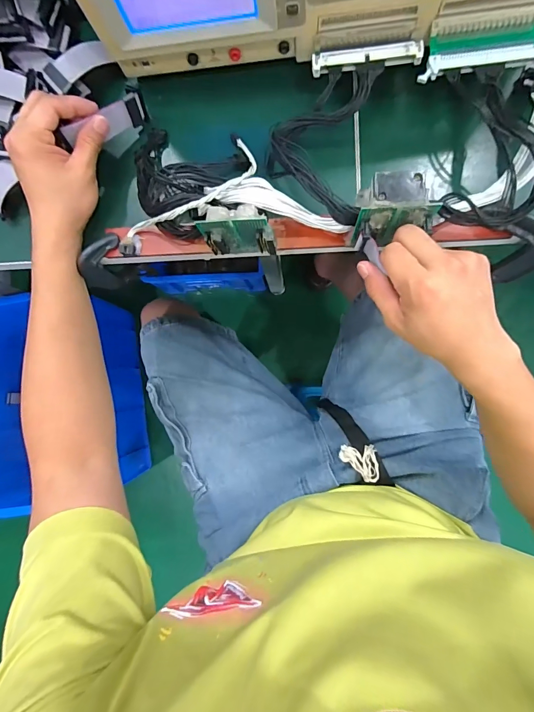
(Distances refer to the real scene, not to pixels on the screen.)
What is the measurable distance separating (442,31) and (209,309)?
0.937m

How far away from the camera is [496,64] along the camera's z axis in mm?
324

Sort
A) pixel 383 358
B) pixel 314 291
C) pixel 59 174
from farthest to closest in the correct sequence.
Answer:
pixel 314 291, pixel 383 358, pixel 59 174

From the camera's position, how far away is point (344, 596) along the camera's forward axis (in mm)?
250

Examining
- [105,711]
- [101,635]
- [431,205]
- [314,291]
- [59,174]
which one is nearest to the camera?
[105,711]

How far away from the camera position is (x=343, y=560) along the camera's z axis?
0.281 m

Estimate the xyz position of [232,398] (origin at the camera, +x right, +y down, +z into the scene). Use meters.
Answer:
(-0.052, 0.063, 0.536)

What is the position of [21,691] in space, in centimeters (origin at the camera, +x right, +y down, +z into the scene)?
(-15.1, 20.7, 21.9)

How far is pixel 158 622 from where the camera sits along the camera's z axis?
0.266 metres

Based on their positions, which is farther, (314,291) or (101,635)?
(314,291)

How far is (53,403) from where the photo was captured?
352 millimetres

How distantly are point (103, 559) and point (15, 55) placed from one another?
55.1 centimetres

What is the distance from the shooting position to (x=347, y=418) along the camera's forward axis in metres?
0.494

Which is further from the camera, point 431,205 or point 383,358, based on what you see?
point 383,358

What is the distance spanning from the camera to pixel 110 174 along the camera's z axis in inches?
15.77

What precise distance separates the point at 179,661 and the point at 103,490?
0.179 meters

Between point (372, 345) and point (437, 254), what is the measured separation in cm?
30.4

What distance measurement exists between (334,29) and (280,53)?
0.056 meters

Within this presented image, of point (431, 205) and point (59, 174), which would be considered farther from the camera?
point (59, 174)

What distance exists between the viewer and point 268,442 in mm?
510

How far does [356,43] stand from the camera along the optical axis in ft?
1.125

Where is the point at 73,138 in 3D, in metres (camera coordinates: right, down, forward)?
(-0.196, -0.220, 0.360)

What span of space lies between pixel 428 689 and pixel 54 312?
0.414m
